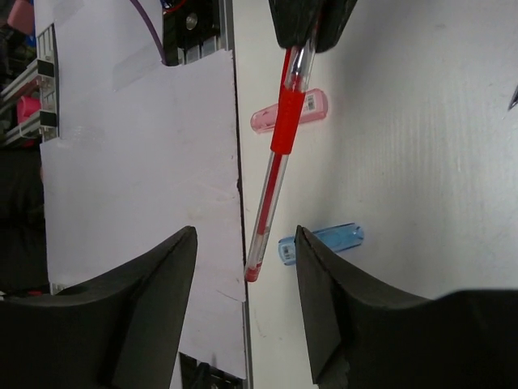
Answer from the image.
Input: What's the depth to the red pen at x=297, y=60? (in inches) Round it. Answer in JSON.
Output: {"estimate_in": 5}
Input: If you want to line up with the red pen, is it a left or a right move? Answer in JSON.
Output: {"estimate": "right"}
